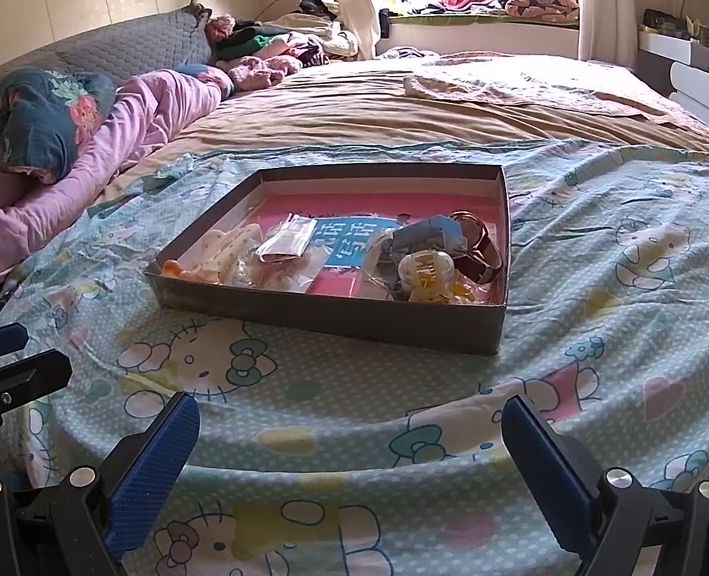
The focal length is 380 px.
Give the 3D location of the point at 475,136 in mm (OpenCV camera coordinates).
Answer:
(194, -243, 550)

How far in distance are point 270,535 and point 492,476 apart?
113 millimetres

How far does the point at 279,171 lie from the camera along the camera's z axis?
1.502 ft

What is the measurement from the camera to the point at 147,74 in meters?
0.920

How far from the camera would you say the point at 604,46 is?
1.782 metres

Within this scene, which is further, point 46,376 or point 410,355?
point 410,355

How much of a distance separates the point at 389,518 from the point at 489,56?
1746 mm

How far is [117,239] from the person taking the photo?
48.5 centimetres

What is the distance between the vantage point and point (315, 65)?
6.218ft

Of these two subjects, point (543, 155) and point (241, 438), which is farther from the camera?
point (543, 155)

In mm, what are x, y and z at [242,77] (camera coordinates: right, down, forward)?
(-508, -968, 1479)

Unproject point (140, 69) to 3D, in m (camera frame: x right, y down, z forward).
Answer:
(-1.048, -1.081, 1.397)

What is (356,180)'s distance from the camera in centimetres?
43.1

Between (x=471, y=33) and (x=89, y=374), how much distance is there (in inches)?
116.79

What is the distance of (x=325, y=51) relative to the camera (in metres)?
2.055

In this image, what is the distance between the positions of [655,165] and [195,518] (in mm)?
659

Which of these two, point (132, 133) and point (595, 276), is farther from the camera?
point (132, 133)

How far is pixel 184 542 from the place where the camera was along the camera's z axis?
15.7 cm

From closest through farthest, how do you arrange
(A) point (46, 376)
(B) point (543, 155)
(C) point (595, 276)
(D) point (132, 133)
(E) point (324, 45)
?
1. (A) point (46, 376)
2. (C) point (595, 276)
3. (B) point (543, 155)
4. (D) point (132, 133)
5. (E) point (324, 45)

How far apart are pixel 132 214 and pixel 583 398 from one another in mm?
656

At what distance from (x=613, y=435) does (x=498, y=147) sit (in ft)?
1.481

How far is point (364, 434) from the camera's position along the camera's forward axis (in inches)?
7.38

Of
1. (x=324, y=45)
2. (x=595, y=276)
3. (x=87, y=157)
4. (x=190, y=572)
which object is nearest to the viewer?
(x=190, y=572)
